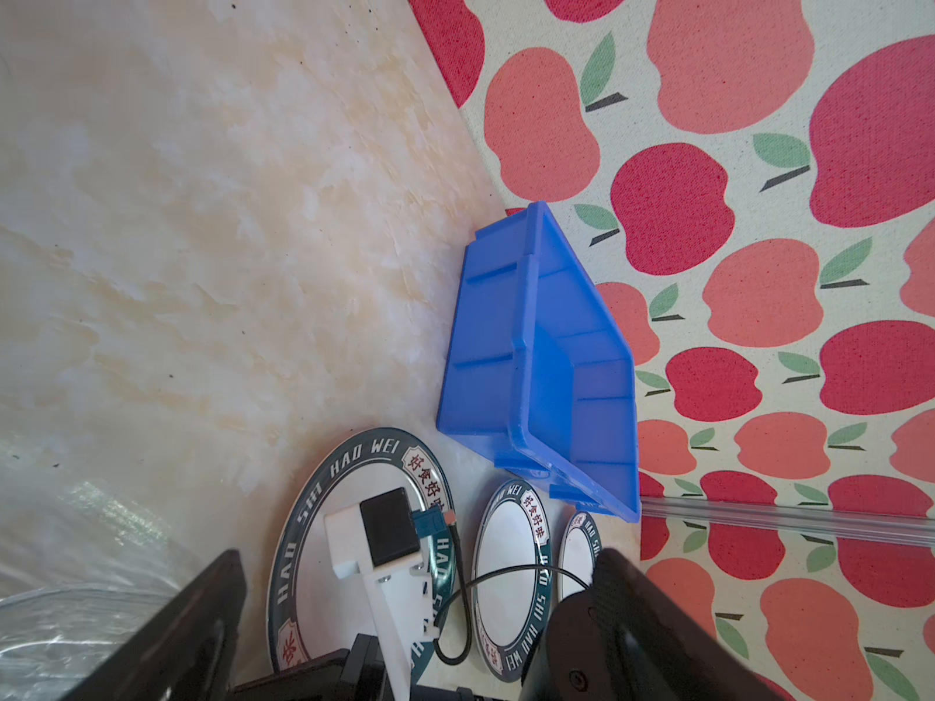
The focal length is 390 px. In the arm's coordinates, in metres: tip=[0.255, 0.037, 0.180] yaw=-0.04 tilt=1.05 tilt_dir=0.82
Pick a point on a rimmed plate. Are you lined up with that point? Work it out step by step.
Rimmed plate: pixel (318, 609)
Spot straight below the gripper: (167, 509)
Error right in the picture ≈ 0.093 m
Error up in the picture ≈ -0.064 m
Picture right, in the arm's axes = (cos(yaw), sin(yaw)) = (cos(-0.04), sin(-0.04)) = (0.999, -0.040)
Picture up, in the arm's axes = (-sin(yaw), cos(yaw)) = (0.040, 0.999)
Move = error right × picture right + error up × picture up = 0.093 × (0.999, -0.040) + (-0.064) × (0.040, 0.999) = (0.090, -0.068) m
New position = tip + move = (0.255, 0.037) + (0.090, -0.068) = (0.345, -0.031) m
Distance to move = √(0.090² + (-0.068)²) = 0.113 m
Lined up (within 0.02 m)? 0.113 ≥ 0.02, so no
